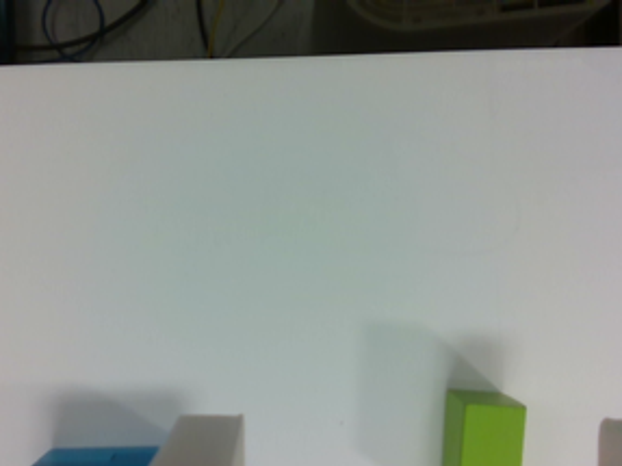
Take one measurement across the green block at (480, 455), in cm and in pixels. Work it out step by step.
True size ≈ 3.5 cm
Edges: (445, 454), (521, 458)
Size in the image = √((521 - 445)² + (458 - 454)²) = 76 px
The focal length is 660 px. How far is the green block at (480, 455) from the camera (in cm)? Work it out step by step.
Depth = focal length · true size / size in the image = 660 · 3.5 / 76 = 30.4 cm
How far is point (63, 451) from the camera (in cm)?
32.9
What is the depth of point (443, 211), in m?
0.33
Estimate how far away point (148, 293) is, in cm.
33.0
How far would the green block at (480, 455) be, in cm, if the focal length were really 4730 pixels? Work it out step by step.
Depth = focal length · true size / size in the image = 4730 · 3.5 / 76 = 217.8 cm
